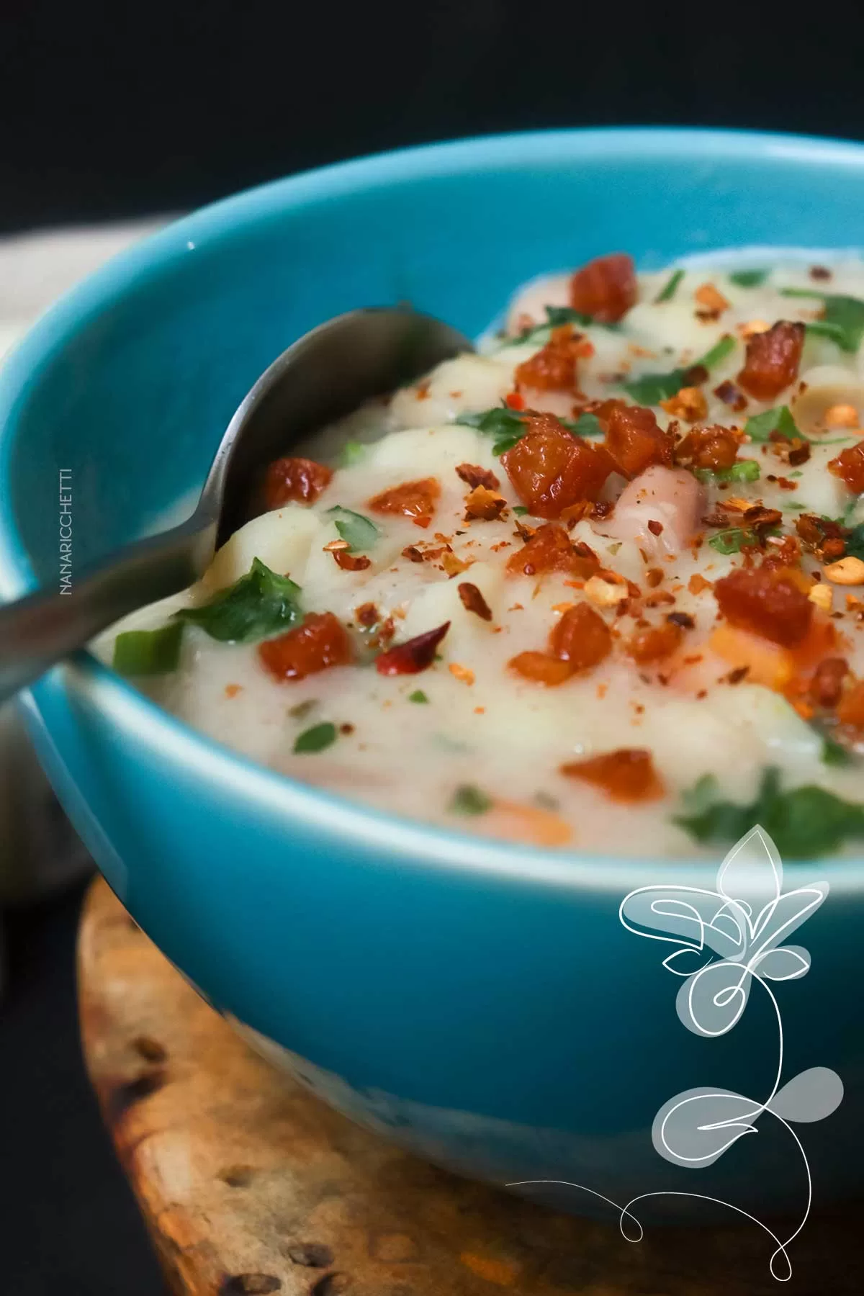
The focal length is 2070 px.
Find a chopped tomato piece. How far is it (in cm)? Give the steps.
Location: (554, 466)
Edge pixels: (508, 450), (603, 485)
Apparent size = √((603 - 508)² + (485 - 450)²) = 101 px
Actual size ≈ 1.4 cm
Distance = focal length × actual size / apparent size = 2070 × 1.4 / 101 = 28.7 cm
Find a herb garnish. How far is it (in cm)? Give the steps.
Location: (249, 607)
Edge pixels: (180, 620), (299, 591)
Apparent size = √((299 - 180)² + (620 - 591)²) = 122 px
Actual size ≈ 1.7 cm
Distance = focal length × actual size / apparent size = 2070 × 1.7 / 122 = 28.8 cm
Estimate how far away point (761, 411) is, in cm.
32.9
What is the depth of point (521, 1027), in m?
0.226
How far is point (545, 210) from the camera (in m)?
0.373
